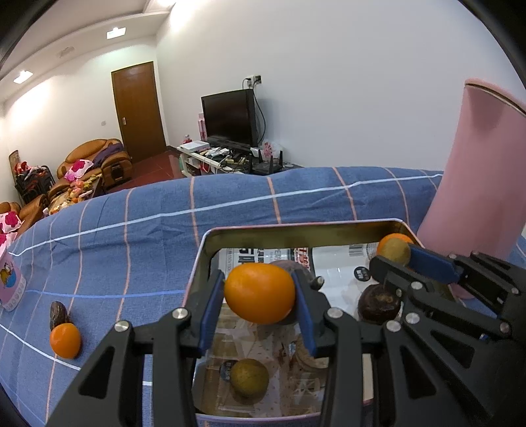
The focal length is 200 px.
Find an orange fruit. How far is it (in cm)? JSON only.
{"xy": [260, 292], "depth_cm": 9.4}
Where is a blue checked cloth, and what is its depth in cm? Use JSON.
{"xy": [117, 255], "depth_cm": 19.9}
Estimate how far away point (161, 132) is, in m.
3.615
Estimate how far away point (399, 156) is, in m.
0.754
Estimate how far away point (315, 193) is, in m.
0.219
